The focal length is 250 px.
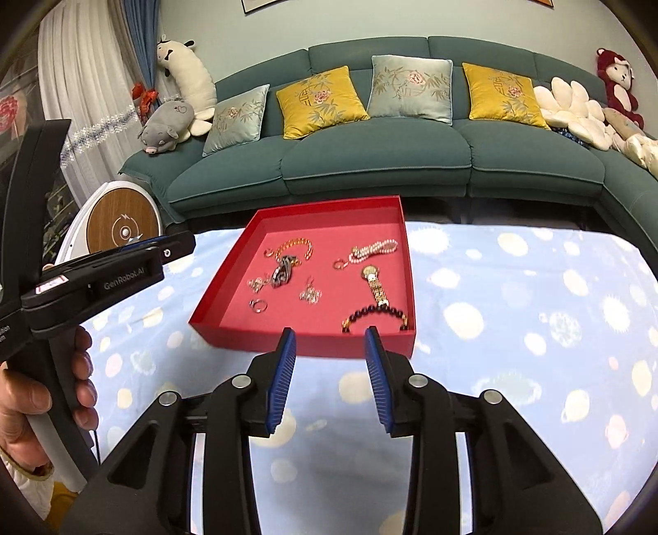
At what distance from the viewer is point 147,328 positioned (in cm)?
32.5

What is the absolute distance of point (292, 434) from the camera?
0.623ft

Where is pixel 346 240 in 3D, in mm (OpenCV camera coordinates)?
(25, -40, 386)

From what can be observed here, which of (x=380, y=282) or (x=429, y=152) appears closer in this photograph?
(x=380, y=282)

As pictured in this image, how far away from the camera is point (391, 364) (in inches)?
3.49

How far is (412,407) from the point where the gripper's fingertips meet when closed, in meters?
0.068

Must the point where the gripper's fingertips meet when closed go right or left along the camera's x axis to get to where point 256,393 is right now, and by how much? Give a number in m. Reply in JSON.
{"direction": "left", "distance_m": 0.024}

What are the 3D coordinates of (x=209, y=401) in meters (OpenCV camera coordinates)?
(-0.036, 0.041, 0.063)

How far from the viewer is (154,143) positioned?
98.5 cm

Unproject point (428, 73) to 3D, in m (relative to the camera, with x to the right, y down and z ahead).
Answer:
(0.465, -0.909, 0.865)

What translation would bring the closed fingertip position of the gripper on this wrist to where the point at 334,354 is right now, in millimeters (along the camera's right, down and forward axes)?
(3, 48, 106)

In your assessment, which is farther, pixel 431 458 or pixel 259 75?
pixel 259 75

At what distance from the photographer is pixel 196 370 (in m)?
0.258

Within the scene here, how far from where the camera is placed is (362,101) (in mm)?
1073

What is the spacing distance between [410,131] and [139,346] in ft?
3.356

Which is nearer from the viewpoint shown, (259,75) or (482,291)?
(482,291)

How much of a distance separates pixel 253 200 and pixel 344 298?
88.6 cm

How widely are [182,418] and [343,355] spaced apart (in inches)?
7.60

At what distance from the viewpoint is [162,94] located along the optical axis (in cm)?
127.5

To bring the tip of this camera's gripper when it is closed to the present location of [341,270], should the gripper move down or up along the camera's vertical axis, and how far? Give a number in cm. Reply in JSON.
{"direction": "up", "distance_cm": 3.2}

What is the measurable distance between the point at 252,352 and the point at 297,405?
0.086m

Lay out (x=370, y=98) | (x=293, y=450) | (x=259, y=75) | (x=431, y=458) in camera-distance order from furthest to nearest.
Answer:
(x=259, y=75) > (x=370, y=98) > (x=293, y=450) > (x=431, y=458)

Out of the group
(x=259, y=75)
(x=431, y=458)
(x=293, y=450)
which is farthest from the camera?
(x=259, y=75)

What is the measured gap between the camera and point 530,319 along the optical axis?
0.214 meters

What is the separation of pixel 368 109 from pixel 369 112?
2.2 cm

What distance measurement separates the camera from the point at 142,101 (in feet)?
3.582

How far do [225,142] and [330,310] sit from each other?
4.316 feet
